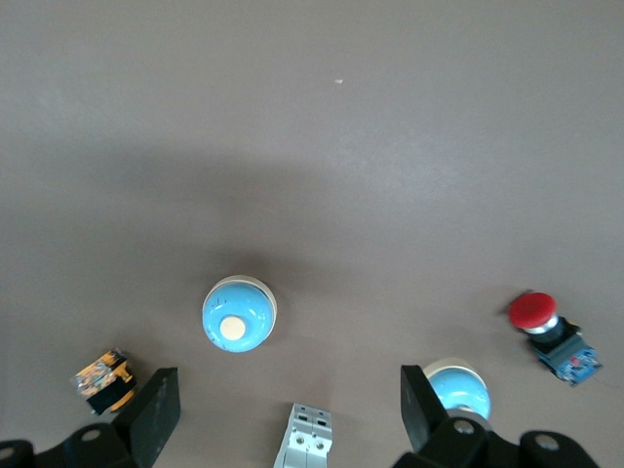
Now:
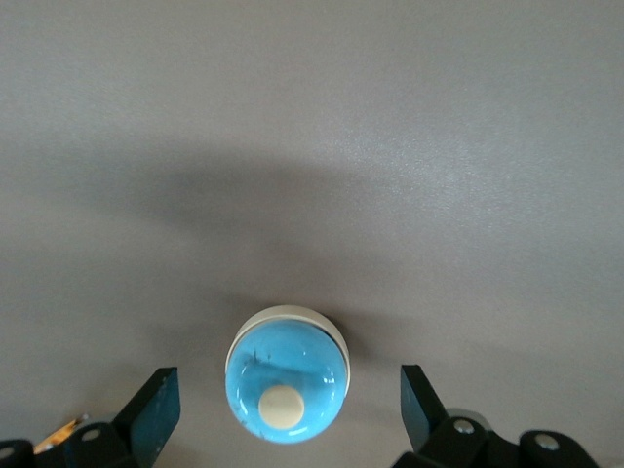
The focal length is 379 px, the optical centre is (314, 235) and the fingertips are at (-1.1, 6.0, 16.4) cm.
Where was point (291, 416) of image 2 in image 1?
[238, 332]
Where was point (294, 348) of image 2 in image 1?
[241, 298]
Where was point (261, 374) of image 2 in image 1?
[222, 311]
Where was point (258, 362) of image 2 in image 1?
[220, 305]
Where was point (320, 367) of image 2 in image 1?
[255, 307]
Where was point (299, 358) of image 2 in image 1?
[244, 303]
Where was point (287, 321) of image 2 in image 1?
[238, 283]
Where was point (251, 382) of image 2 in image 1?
[215, 316]
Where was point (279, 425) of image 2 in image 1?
[231, 337]
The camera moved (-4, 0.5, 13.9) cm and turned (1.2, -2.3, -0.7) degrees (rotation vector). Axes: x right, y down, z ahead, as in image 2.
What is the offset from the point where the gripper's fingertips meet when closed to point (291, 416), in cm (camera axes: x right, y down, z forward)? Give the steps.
Same point in image 1: (238, 332)
Lens distortion: small
Without the rotation = (238, 332) rotated by (-1.2, 2.3, 0.7) degrees = (252, 339)
Parallax in y = 339 − 416 = -77 px
Pixels from centre = 339 − 235 = 104 px
Depth = (focal length × move down − pixels from centre × move ahead) ÷ parallax = (379 × 0.5 − 104 × 13.9) ÷ (-77) = (189.5 − 1445.6) ÷ (-77) = -1256.1 ÷ (-77) = 16.3 cm
Right of the camera = (x − centre x) × depth ÷ focal length = (291 − 314) × 16.3 ÷ 379 = -1.0 cm
Down from the camera = (y − centre y) × depth ÷ focal length = (416 − 235) × 16.3 ÷ 379 = 7.8 cm
From the fingertips = (right, down, depth) − fingertips = (-1.0, 7.8, 16.3) − (-1.1, 6.0, 16.4) = (0.1, 1.8, -0.1) cm
If I closed now, would that point be between the fingertips? no
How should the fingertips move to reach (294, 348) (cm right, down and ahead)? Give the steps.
Same point in image 1: (241, 298)
Lens distortion: small
Without the rotation = (241, 298) rotated by (-1.2, 2.3, 0.7) degrees = (256, 305)
Parallax in y = 305 − 348 = -43 px
Pixels from centre = 305 − 235 = 70 px
Depth = (focal length × move down − pixels from centre × move ahead) ÷ parallax = (379 × 0.5 − 70 × 13.9) ÷ (-43) = (189.5 − 973) ÷ (-43) = -783.5 ÷ (-43) = 18.2 cm
Right of the camera = (x − centre x) × depth ÷ focal length = (294 − 314) × 18.2 ÷ 379 = -1.0 cm
Down from the camera = (y − centre y) × depth ÷ focal length = (348 − 235) × 18.2 ÷ 379 = 5.4 cm
From the fingertips = (right, down, depth) − fingertips = (-1.0, 5.4, 18.2) − (-1.1, 6.0, 16.4) = (0.1, -0.6, 1.8) cm
If I closed now, would that point be between the fingertips? no
